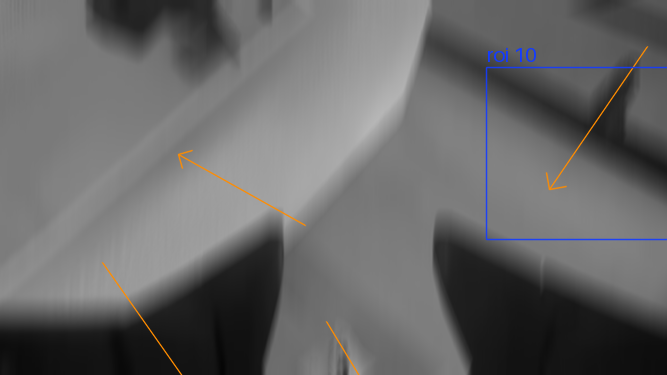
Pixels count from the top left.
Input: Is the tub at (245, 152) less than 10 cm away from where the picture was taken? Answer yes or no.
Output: no
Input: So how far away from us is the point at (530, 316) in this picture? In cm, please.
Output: 6.5 cm
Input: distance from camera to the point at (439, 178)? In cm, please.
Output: 34.7 cm
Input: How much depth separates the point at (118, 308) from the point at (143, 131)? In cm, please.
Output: 21.1 cm
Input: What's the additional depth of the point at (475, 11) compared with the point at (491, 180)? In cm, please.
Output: 8.1 cm
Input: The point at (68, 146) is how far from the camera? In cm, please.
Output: 38.5 cm
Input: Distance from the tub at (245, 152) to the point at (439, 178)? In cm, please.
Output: 21.8 cm
